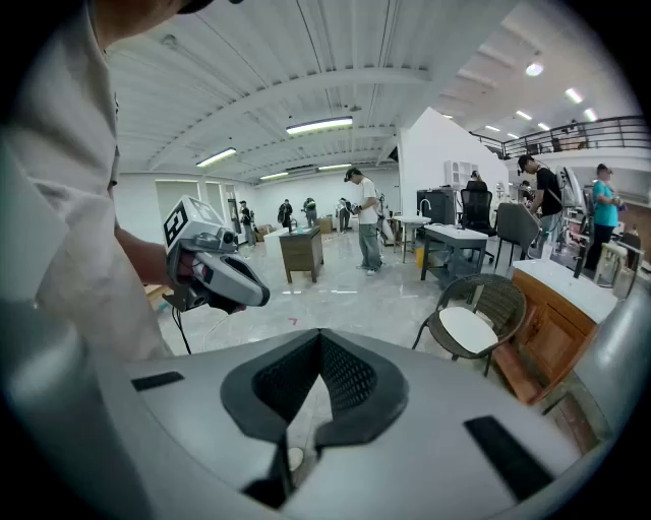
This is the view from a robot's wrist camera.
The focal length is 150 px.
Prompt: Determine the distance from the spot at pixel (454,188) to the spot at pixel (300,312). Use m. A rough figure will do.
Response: 3.58 m

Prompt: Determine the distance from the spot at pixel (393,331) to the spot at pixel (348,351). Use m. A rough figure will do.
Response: 1.49 m

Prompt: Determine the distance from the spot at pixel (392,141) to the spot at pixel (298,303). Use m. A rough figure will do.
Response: 4.67 m

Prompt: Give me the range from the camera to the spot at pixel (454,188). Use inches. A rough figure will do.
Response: 94 in

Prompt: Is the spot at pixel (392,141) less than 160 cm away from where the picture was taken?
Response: No

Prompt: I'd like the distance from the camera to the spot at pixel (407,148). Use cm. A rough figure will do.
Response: 289 cm

